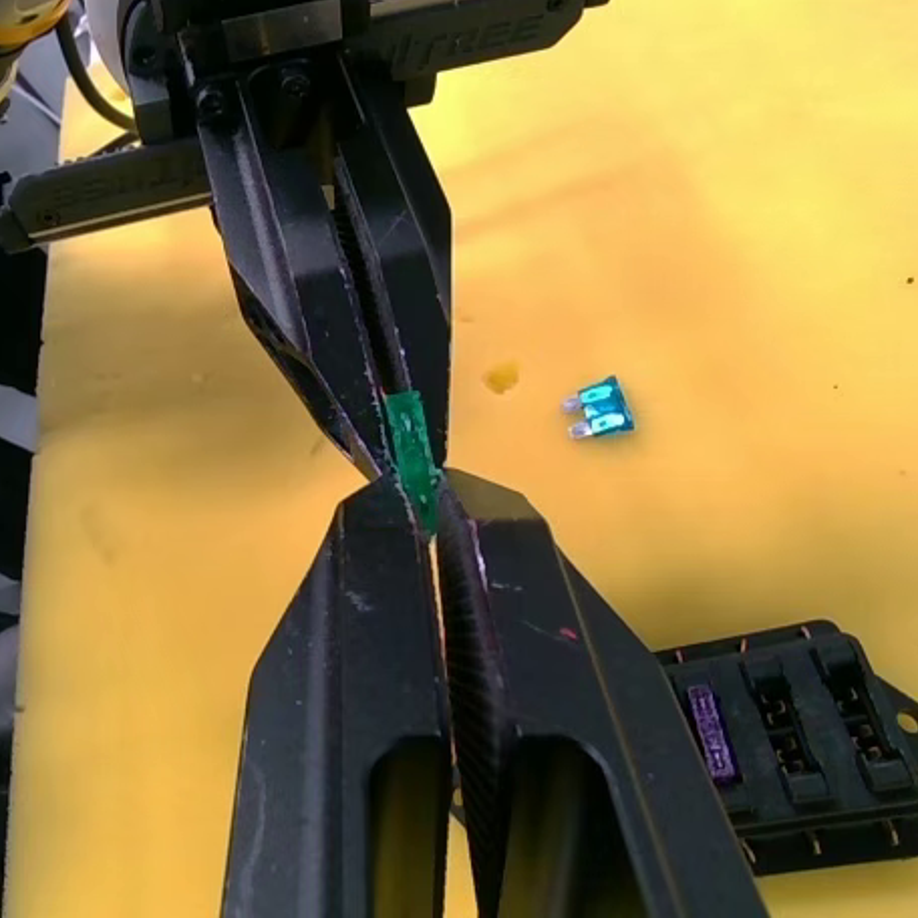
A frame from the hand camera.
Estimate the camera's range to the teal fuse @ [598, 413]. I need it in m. ~0.235 m
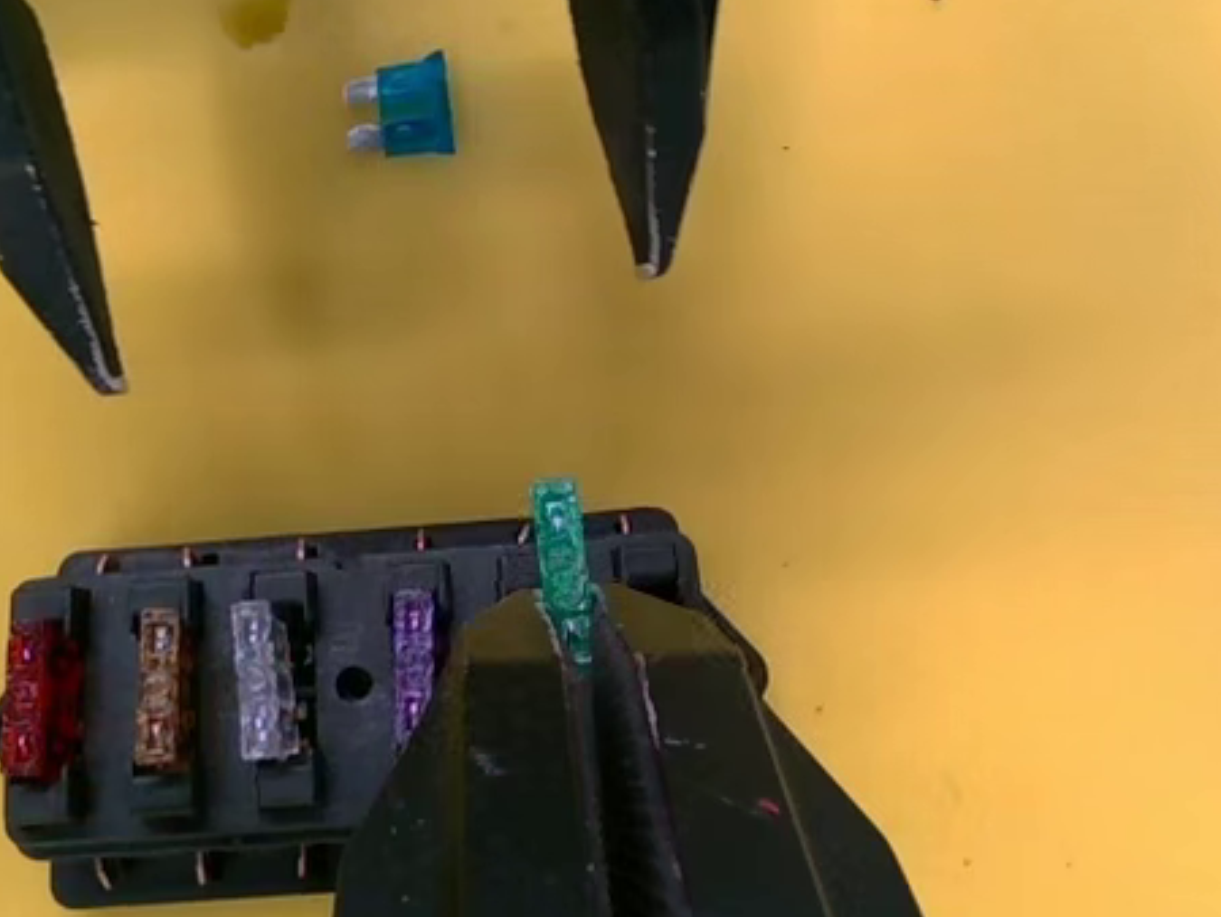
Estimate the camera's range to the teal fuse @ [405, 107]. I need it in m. ~0.178 m
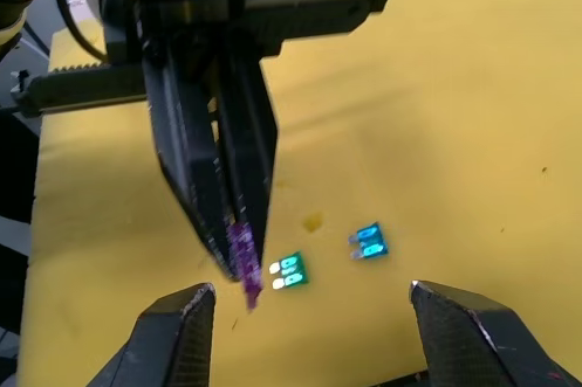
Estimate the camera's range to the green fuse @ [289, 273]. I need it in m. ~0.240 m
